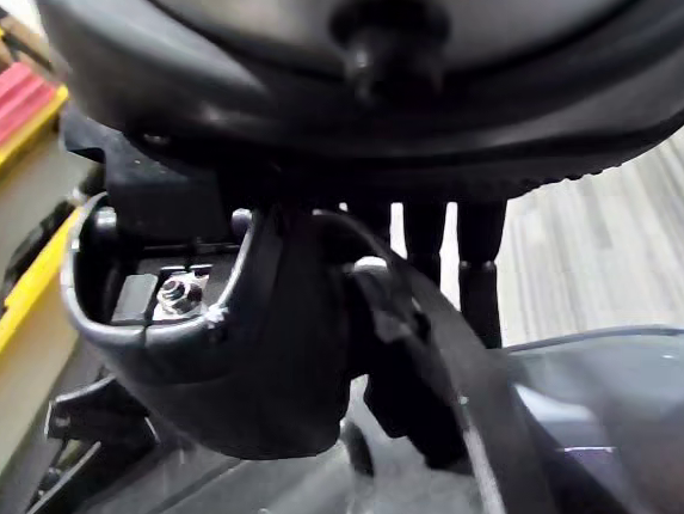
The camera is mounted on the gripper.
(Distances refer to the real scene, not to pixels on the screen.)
Operator: Give me the direct distance from the spot at (100, 57) to the spot at (330, 319).
Robot: approx. 5.9 cm
Operator: Give me the direct distance from the spot at (564, 450) to the spot at (580, 286).
Robot: approx. 52.6 cm
Operator: Give me the direct distance from the spot at (244, 129) to the spot at (252, 414).
Robot: approx. 5.2 cm
Operator: Do you think the spot at (100, 57) or the spot at (564, 450) is closer to the camera?
Robot: the spot at (100, 57)
Operator: How far is the spot at (580, 286) from where the picture was taken?
Robot: approx. 52.4 cm
Operator: Could you figure out which of the spot at (244, 129) and the spot at (330, 319) is farther away?
Robot: the spot at (330, 319)
Operator: Depth reading at the spot at (581, 117)?
Robot: approx. 5.5 cm
